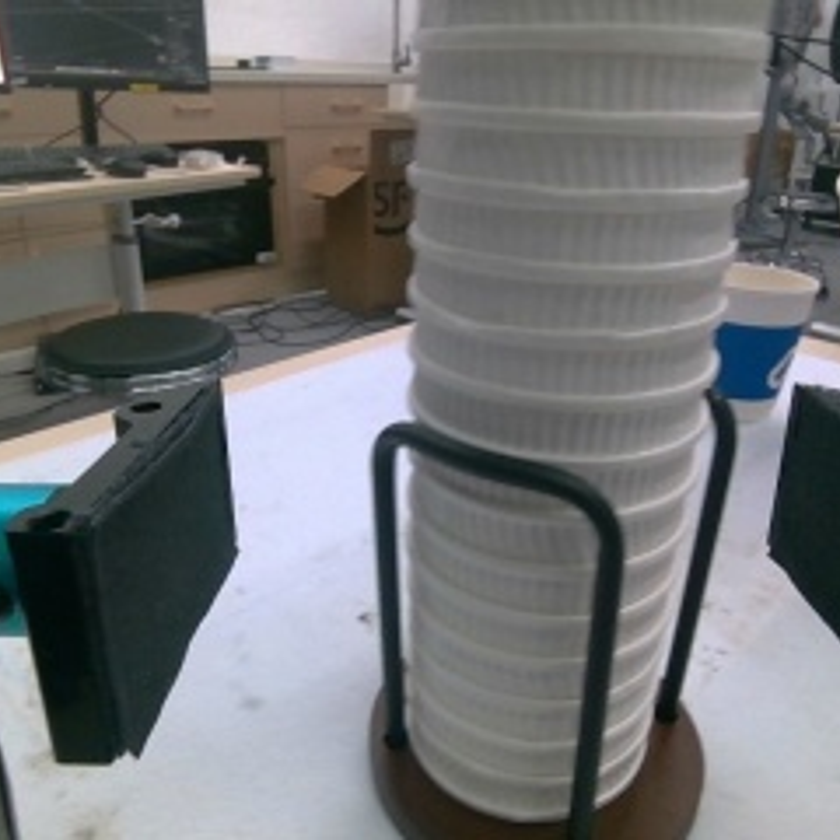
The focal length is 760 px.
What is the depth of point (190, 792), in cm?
23.3
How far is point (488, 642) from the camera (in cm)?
19.3
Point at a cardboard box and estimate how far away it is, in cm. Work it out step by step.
Position in the image: (365, 194)
Opposite edges: (358, 169), (358, 313)
Span in pixels = 313 − 169 = 144 px
Physical span ≈ 50.6 cm
Depth = focal length × physical span / span in pixels = 760 × 50.6 / 144 = 267.1 cm
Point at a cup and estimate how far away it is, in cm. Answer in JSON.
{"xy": [782, 295], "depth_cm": 45.4}
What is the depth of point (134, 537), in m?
0.073
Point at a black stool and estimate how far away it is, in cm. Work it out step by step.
Position in the image: (131, 351)
Opposite edges: (40, 353), (236, 353)
Span in pixels = 236 − 40 = 196 px
Physical span ≈ 30.6 cm
Depth = focal length × physical span / span in pixels = 760 × 30.6 / 196 = 118.7 cm
